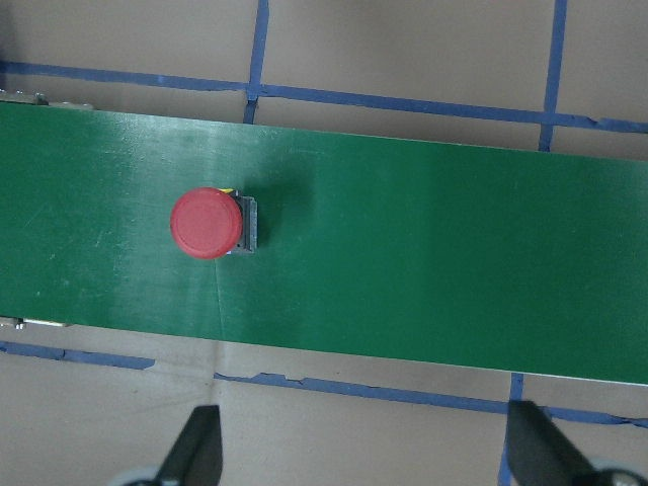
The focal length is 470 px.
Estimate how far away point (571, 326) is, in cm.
31.7
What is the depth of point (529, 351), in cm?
31.8
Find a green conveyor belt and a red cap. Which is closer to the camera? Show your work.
Green conveyor belt: pixel (498, 258), depth ≈ 31.9 cm
Red cap: pixel (206, 217), depth ≈ 26.0 cm
Compare the depths: 26.0 < 31.9
Closer: red cap
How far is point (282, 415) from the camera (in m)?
0.395
